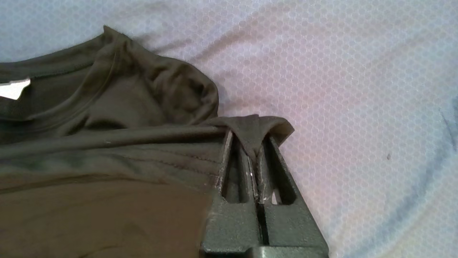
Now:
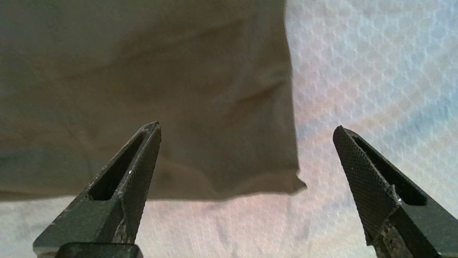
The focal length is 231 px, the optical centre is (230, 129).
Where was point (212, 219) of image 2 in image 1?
out of view
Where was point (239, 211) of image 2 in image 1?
out of view
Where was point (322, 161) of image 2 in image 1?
out of view
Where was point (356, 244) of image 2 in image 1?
out of view
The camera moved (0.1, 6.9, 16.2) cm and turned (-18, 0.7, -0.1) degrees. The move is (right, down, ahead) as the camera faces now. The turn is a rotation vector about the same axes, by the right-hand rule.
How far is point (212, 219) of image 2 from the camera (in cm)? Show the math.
Match in image 1: out of view, so can't triangulate
Estimated depth ~ 21.1 cm
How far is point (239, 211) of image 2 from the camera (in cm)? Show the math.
Match in image 1: out of view, so can't triangulate
Estimated depth ~ 20.2 cm
